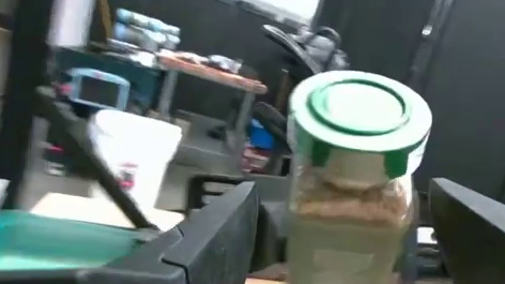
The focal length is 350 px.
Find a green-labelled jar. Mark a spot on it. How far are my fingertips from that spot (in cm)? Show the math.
Where the fingertips would meet: at (339, 193), depth ≈ 10.9 cm
Green-labelled jar: at (360, 121), depth ≈ 11.6 cm
Ahead = object depth − fingertip depth = 11.6 − 10.9 = 0.7 cm
Right of the fingertips ≈ 0.8 cm
Down from the fingertips ≈ -2.3 cm
Total distance = √(ahead² + right² + down²) = √(0.7² + 0.8² + (-2.3)²) = 2.5 cm
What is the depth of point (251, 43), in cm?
390.2
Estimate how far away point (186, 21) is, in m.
3.723
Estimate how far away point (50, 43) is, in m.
0.433
